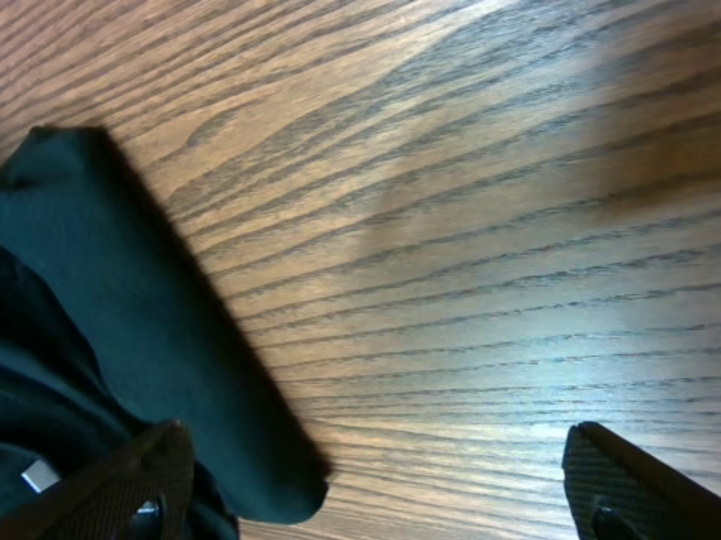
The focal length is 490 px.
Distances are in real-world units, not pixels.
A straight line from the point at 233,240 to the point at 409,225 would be 2.6 in long.
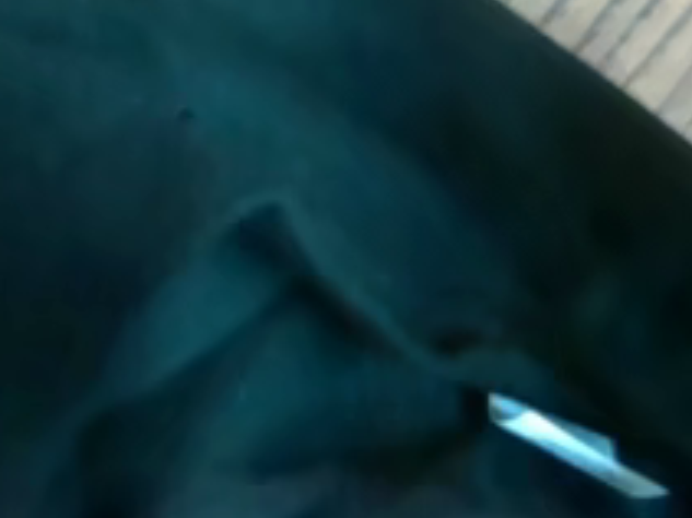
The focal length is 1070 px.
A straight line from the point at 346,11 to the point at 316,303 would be 2.5 in long.
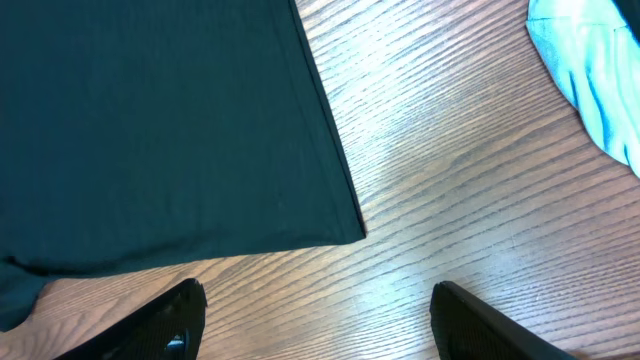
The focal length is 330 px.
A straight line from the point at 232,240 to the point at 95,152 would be 7.3 in long.
